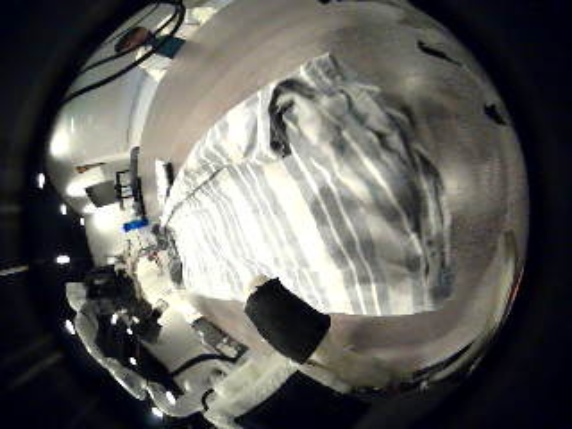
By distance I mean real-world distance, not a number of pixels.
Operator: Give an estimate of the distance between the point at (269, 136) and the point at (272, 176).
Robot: 46 millimeters
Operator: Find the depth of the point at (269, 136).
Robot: 90 millimeters
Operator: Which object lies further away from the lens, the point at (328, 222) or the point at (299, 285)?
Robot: the point at (299, 285)
